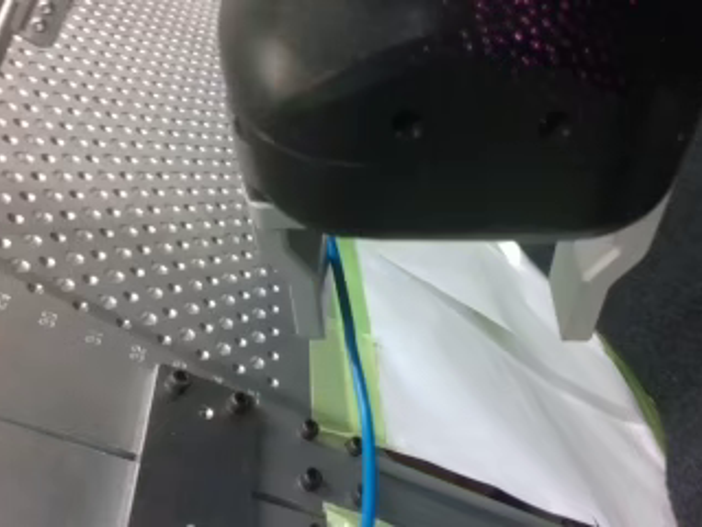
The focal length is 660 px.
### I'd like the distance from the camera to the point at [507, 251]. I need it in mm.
851 mm

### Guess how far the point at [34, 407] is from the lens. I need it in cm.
26.1 cm

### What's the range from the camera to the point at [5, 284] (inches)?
11.7 in

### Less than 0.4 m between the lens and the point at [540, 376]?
no

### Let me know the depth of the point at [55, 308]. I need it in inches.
11.9 in

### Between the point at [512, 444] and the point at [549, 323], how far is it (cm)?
29.5 cm

